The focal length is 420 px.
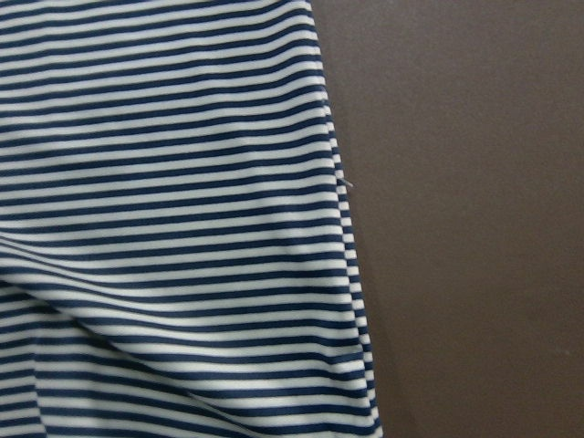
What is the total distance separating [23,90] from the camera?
0.181m

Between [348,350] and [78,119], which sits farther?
[78,119]

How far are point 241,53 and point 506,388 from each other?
0.166 m

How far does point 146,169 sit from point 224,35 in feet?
0.211

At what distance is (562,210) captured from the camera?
0.160m

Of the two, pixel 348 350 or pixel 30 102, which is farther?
pixel 30 102

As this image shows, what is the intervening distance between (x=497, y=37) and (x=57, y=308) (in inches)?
7.87

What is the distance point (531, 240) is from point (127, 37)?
183mm

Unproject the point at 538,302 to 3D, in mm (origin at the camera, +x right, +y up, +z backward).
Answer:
(92, -32, -158)

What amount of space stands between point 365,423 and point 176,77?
153 mm

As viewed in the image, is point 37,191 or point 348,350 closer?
point 348,350

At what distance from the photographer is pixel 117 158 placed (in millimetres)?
173

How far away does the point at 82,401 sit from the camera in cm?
16.1

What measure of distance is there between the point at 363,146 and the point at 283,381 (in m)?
0.095

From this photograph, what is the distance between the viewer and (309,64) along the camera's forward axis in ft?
0.546

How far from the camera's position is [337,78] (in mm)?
171

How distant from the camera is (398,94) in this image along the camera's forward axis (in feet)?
0.553

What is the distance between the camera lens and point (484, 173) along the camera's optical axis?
0.537 ft

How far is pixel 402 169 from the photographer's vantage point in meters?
0.166

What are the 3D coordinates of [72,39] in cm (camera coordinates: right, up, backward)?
(-9.5, 7.7, -18.1)

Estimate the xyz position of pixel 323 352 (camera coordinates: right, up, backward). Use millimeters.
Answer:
(11, -50, -156)
